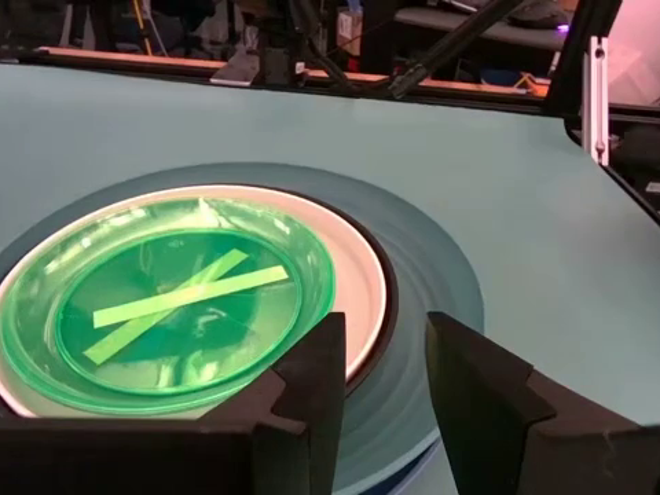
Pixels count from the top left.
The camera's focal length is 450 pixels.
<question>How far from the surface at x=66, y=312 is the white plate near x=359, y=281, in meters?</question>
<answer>Approximately 0.15 m.</answer>
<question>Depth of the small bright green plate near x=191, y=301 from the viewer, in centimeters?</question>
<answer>Approximately 23 cm.</answer>
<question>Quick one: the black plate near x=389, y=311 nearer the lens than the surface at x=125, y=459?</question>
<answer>No.</answer>
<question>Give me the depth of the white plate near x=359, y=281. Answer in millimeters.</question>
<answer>Approximately 242 mm.</answer>
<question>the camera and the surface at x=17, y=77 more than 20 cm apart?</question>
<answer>Yes.</answer>
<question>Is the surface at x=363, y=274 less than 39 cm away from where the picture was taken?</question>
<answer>Yes.</answer>
